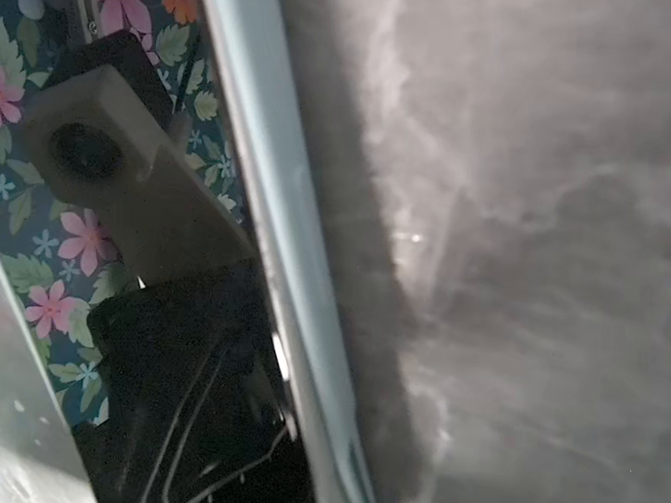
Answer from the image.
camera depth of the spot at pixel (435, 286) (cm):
7.1
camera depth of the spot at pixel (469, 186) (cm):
6.4
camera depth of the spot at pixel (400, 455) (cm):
8.5
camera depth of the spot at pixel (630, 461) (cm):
6.8
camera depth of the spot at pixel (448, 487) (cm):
8.3
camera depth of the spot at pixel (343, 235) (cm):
7.4
